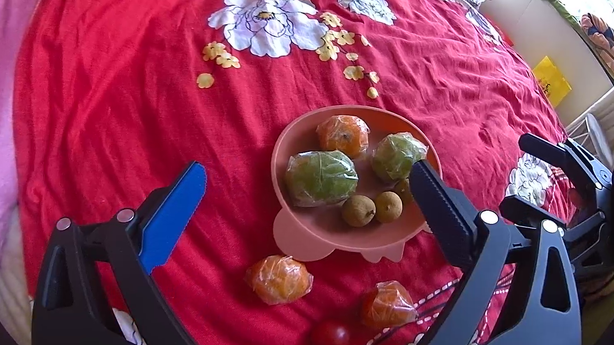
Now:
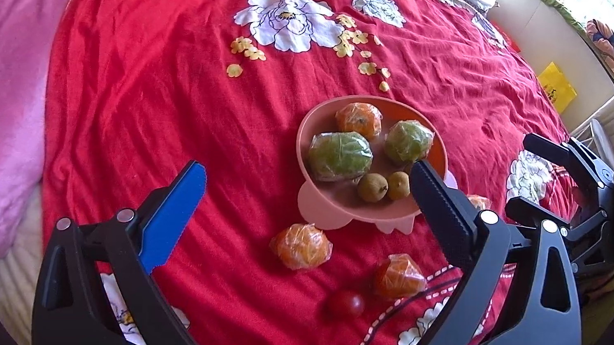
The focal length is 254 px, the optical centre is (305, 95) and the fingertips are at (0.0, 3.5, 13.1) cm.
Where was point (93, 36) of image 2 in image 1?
[57, 50]
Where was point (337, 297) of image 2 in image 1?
[319, 329]
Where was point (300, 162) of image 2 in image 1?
[275, 187]
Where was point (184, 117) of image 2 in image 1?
[151, 135]
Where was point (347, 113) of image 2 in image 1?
[330, 127]
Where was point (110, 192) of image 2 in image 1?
[81, 217]
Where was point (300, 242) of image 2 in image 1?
[276, 277]
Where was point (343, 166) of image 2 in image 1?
[323, 191]
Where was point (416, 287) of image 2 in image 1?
[405, 318]
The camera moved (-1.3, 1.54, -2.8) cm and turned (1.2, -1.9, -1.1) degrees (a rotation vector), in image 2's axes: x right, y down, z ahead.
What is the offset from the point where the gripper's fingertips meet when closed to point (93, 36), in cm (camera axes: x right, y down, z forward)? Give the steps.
In image 1: (57, 50)
Lens distortion: too large to triangulate
Depth ≈ 17.9 cm
Right of the camera ≈ -20.8 cm
Down from the camera ≈ -5.8 cm
From the fingertips = (right, down, depth) − fingertips = (-20.8, -5.8, 17.9) − (0.0, 3.5, 13.1) = (-20.8, -9.3, 4.8) cm
Would the fingertips close on that exact spot? no
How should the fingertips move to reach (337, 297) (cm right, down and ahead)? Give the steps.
In image 1: (319, 329)
Lens distortion: too large to triangulate
Depth ≈ 14.5 cm
Right of the camera ≈ 2.3 cm
Down from the camera ≈ 15.3 cm
From the fingertips = (right, down, depth) − fingertips = (2.3, 15.3, 14.5) − (0.0, 3.5, 13.1) = (2.3, 11.8, 1.4) cm
Would the fingertips close on that exact spot? no
